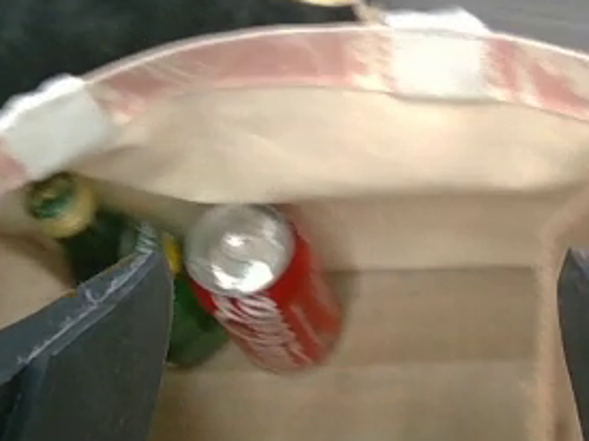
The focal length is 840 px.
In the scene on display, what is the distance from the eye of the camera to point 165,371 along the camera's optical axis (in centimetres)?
53.5

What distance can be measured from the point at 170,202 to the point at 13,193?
0.075 m

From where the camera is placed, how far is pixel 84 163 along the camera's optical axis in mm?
375

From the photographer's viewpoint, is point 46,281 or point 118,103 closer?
point 118,103

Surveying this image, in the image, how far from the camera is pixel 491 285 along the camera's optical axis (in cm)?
51.2

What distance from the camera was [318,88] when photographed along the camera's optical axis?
0.335 m

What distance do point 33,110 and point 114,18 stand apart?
0.670 ft

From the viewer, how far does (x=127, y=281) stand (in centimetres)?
13.1

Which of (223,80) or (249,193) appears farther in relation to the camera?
(249,193)

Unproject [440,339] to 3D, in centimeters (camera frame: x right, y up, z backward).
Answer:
(8.8, -7.1, -50.4)

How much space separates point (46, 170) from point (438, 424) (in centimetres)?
26.1

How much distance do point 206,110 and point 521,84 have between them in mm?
132

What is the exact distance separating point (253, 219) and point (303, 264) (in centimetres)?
3.4

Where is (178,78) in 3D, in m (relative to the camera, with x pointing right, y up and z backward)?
(-0.046, 0.057, -0.339)

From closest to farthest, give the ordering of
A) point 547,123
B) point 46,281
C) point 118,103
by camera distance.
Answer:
point 547,123 < point 118,103 < point 46,281

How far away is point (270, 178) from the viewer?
0.397m

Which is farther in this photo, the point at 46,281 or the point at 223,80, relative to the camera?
the point at 46,281

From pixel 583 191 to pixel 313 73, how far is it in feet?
0.369

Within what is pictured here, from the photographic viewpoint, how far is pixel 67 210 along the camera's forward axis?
0.387 meters

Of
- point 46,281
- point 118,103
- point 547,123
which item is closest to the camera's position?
point 547,123

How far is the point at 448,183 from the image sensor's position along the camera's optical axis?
0.360 m

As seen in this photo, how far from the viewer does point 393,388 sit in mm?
499

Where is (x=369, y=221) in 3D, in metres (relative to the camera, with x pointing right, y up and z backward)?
(0.042, 0.000, -0.467)
